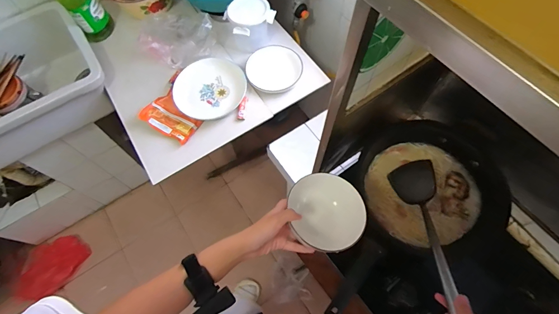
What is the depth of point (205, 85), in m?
0.951
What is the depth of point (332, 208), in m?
0.517
